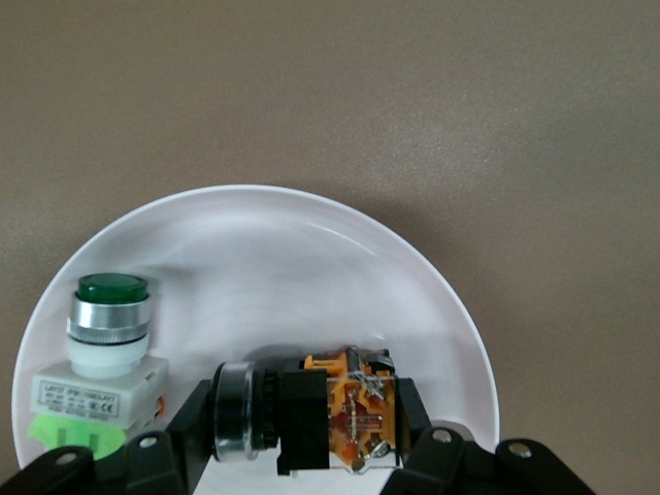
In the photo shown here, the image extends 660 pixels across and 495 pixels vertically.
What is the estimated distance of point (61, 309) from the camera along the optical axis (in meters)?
0.15

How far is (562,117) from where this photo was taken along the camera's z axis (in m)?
0.15

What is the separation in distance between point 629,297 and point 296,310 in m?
0.14

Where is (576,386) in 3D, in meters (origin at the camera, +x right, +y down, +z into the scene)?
(0.104, 0.058, 0.167)

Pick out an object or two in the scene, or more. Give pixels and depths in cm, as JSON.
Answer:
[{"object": "orange switch", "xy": [330, 410], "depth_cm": 14.4}, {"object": "green switch", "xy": [103, 356], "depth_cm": 14.7}]

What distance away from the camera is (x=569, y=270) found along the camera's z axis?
162 millimetres

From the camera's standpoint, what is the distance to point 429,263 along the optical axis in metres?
0.16

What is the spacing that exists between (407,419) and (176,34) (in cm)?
16.6

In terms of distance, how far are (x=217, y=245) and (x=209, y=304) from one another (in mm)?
26

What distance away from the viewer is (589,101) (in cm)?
15.4

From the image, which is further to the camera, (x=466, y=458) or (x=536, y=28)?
(x=536, y=28)

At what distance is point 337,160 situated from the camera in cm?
16.1

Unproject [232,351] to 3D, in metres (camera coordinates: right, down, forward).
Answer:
(-0.043, 0.044, 0.170)

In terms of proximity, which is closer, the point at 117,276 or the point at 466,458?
the point at 466,458

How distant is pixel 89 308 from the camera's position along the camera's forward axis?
0.15 metres

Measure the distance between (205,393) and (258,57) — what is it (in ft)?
0.42

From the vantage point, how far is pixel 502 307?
0.541 feet
